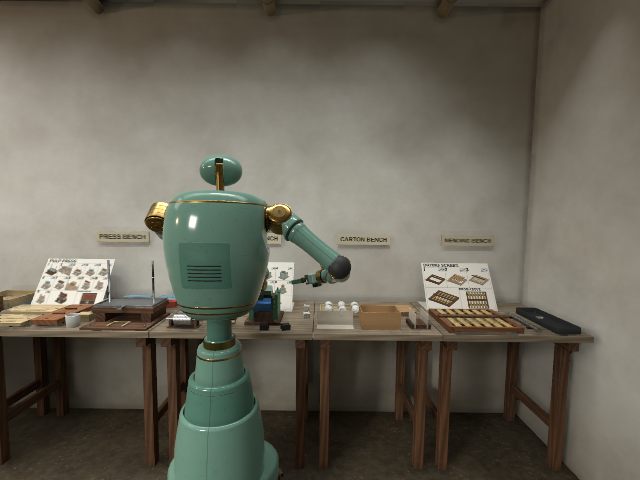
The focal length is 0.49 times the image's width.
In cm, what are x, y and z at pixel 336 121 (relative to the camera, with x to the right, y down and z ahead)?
(10.4, -74.4, 204.6)

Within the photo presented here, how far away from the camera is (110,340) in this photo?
216.2cm

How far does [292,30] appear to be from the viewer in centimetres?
200.2

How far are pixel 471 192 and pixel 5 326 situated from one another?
8.710 ft

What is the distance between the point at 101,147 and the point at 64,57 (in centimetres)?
58.1

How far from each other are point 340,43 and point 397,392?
7.294ft

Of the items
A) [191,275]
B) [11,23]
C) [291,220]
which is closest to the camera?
[191,275]

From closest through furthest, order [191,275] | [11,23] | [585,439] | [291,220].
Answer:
[191,275] → [291,220] → [585,439] → [11,23]

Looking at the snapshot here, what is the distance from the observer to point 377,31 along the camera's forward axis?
6.570 ft

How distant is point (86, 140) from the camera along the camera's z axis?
205.6 centimetres

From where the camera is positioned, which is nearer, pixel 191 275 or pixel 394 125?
pixel 191 275

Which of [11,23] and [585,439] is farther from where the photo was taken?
[11,23]

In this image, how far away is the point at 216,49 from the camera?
2.011 m

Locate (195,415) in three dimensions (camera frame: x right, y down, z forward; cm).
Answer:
(-46.9, 66.1, 122.7)

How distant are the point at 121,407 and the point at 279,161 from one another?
1960 mm

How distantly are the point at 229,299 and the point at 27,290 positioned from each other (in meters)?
1.809

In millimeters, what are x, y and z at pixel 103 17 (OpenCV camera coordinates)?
(-1326, -1363, 1996)

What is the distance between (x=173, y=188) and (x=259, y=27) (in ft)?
3.706

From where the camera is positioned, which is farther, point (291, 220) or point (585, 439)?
point (585, 439)

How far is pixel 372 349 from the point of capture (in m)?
2.167

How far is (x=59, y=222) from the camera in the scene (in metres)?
2.098

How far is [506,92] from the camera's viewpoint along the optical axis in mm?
2032

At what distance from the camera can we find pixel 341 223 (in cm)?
209.8
